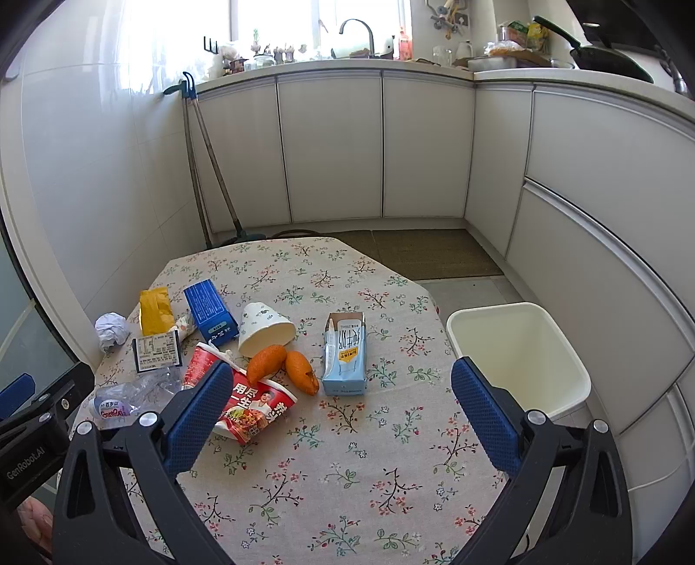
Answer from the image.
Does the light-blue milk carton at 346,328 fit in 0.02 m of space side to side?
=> Nope.
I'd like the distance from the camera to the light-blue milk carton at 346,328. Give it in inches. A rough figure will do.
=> Roughly 15 in.
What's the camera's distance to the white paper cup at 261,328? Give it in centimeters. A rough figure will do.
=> It's 35 cm away.
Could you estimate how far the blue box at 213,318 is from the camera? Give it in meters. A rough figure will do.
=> It's about 0.38 m away.
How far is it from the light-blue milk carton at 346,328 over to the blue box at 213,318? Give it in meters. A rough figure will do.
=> roughly 0.20 m
